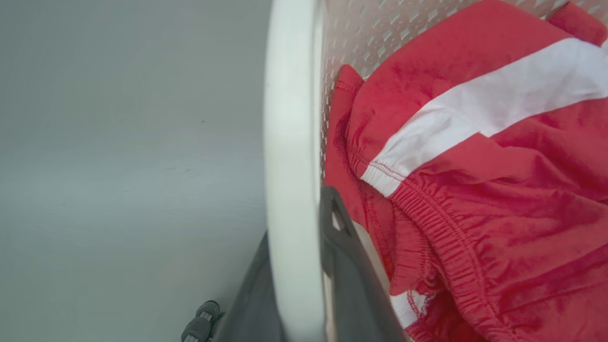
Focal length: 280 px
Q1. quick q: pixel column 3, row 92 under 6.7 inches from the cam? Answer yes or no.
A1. No.

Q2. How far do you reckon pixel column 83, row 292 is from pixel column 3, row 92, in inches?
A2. 10.8 inches.

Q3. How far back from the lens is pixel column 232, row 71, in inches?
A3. 15.0 inches.

